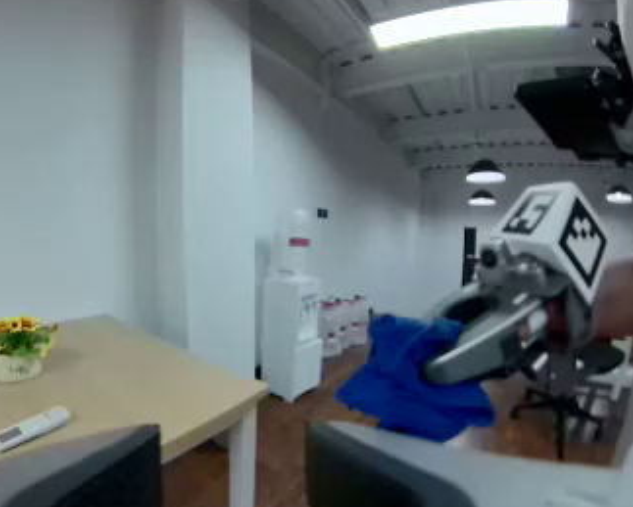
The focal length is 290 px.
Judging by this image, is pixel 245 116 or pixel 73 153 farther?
pixel 245 116

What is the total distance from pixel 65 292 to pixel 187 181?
732 mm

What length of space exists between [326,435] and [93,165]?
4.518ft

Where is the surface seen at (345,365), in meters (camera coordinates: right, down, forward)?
(0.272, 0.912, 2.414)

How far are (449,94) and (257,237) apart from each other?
109.15 inches

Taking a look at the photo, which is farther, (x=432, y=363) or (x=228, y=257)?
(x=228, y=257)

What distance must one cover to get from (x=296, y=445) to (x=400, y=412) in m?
1.459

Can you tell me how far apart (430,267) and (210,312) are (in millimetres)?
4356

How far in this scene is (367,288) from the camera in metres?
3.545

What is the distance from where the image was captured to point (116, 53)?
3.454ft

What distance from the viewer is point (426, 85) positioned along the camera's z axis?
9.843 ft

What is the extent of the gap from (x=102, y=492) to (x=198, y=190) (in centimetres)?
136.1

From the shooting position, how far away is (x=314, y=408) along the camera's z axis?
1.727 meters

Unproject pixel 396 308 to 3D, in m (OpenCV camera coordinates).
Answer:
(1.201, 0.789, 4.483)

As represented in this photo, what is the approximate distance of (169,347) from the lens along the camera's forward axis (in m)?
0.808

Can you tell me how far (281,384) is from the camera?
1.782 m

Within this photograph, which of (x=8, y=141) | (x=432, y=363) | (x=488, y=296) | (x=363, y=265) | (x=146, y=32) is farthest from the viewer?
(x=363, y=265)

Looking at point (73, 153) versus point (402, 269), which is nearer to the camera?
point (73, 153)

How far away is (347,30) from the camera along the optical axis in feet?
7.201

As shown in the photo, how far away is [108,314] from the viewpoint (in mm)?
1068

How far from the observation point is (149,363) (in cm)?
67.6

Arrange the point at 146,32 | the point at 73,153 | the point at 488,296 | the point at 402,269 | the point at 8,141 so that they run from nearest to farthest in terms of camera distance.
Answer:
the point at 488,296 → the point at 8,141 → the point at 73,153 → the point at 146,32 → the point at 402,269

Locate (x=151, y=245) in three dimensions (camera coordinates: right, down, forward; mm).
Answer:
(-782, -50, 1269)
